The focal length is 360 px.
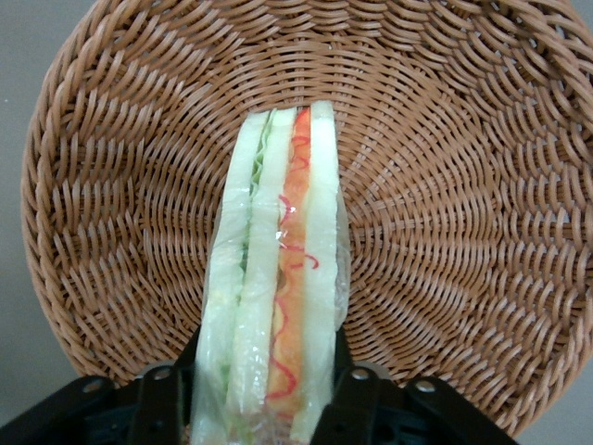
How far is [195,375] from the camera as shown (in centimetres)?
12.7

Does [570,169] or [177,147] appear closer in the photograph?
[570,169]

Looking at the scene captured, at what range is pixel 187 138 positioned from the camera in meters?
0.21

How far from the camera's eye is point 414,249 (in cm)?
21.0

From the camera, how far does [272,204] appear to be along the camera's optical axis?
14.4 centimetres

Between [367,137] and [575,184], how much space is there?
0.335 ft

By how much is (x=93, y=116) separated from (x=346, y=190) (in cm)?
13.7

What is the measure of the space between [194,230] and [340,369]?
131 millimetres

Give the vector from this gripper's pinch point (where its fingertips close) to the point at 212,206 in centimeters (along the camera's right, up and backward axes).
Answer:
(-3.9, 6.5, -4.9)

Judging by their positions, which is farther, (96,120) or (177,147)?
(177,147)

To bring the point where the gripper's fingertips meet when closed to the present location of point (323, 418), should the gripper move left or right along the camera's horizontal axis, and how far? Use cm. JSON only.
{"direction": "right", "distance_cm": 1.8}

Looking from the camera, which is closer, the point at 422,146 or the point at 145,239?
the point at 422,146

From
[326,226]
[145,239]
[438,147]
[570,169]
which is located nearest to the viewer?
[326,226]

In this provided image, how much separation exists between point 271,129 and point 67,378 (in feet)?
0.79

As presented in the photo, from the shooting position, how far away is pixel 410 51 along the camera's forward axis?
0.19 m

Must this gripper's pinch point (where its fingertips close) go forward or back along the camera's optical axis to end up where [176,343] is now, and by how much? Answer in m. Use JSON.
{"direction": "forward", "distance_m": 0.065}

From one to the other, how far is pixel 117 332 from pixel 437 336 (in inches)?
7.62

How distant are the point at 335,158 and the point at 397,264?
0.09m

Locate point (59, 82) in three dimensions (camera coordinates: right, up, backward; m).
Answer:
(-0.109, 0.066, -0.162)

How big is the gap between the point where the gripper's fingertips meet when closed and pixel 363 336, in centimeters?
8.3

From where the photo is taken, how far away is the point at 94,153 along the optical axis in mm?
187

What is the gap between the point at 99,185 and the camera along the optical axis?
0.641 feet

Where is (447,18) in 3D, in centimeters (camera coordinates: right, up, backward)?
(6.7, 9.4, -16.1)

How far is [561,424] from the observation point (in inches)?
9.94

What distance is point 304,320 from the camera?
0.413 ft

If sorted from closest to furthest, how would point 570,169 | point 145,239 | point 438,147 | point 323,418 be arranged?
point 323,418
point 570,169
point 438,147
point 145,239

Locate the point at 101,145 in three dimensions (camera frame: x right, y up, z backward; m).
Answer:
(-0.103, 0.043, -0.186)
